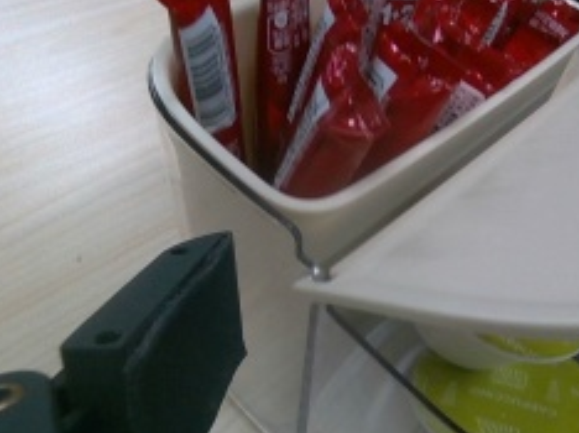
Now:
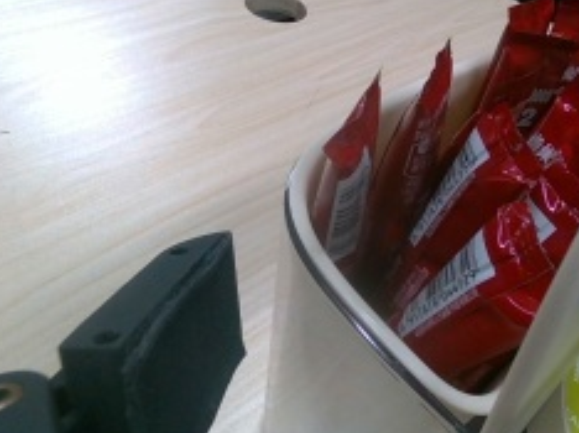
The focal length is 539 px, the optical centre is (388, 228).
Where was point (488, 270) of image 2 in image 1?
[325, 105]
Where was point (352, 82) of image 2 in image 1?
hidden
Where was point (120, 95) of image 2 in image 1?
[65, 67]
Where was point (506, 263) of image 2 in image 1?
[336, 94]
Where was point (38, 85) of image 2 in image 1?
out of view
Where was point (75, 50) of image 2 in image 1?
[21, 30]
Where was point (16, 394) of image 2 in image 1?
on the gripper
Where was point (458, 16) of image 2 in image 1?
out of view
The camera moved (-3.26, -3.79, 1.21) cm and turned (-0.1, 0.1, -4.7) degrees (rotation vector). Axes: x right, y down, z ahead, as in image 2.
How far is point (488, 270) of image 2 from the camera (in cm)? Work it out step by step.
Same point in image 1: (325, 105)
Lens distortion: small
With the camera's turn undone = (325, 105) rotated by (0.1, -0.1, 4.7) degrees = (334, 99)
Shift in y = 99 - 270 = -171 px
Pixels from centre = 99 - 228 = -129 px
Depth = (focal length × move down - pixels from centre × move ahead) / shift = (539 × (-3.79) - (-129) × 1.21) / (-171) = (-2042.81 - (-156.09)) / (-171) = -1886.72 / (-171) = 11.0 cm
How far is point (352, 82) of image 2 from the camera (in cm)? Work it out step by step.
Same point in image 1: hidden, so can't triangulate
Depth ≈ 39.0 cm
